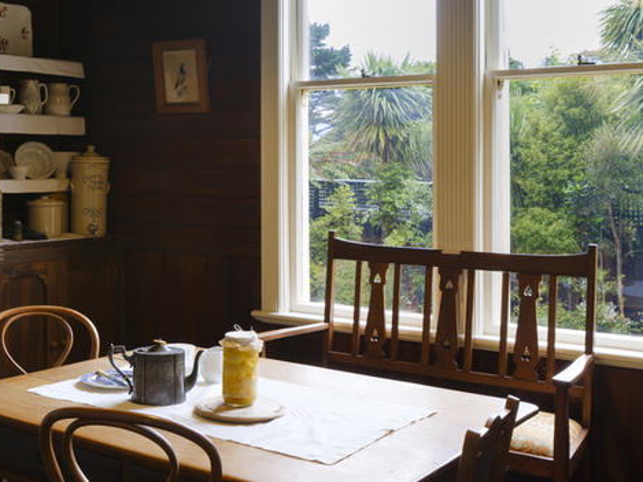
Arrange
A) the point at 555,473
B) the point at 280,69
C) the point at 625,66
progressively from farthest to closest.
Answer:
the point at 280,69
the point at 625,66
the point at 555,473

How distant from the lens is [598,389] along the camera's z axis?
3.21 metres

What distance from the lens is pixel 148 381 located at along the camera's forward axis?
6.94 feet

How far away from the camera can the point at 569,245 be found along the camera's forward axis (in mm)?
3329

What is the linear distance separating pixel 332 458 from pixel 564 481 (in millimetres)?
1061

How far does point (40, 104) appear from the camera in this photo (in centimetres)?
411

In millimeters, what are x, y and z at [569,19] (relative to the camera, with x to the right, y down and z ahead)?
(797, -717, 3261)

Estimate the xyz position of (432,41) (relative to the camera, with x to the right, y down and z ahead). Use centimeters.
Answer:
(39, -71, 352)

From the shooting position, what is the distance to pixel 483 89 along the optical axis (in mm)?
3385

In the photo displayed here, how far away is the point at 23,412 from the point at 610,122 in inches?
82.2

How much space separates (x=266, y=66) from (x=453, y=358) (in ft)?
4.58

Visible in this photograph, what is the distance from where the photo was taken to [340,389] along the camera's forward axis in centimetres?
237

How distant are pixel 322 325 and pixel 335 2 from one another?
127 centimetres

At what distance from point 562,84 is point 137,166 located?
1.90 meters

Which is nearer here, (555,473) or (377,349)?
(555,473)

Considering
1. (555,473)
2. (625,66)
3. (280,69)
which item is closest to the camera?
(555,473)

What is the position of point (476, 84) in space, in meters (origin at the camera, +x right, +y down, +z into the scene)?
(0.52, -0.53, 3.38)

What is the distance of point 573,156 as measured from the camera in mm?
3284

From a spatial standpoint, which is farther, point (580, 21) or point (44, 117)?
point (44, 117)

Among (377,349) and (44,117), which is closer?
(377,349)

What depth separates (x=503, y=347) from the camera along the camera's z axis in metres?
3.15

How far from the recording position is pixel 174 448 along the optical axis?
184cm

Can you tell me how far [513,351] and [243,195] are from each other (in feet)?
4.23
